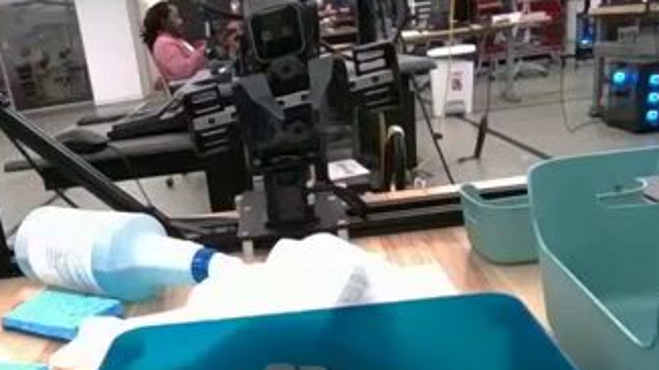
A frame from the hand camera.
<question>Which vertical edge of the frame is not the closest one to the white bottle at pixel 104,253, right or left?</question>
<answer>right</answer>
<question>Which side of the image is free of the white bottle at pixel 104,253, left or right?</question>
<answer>right</answer>
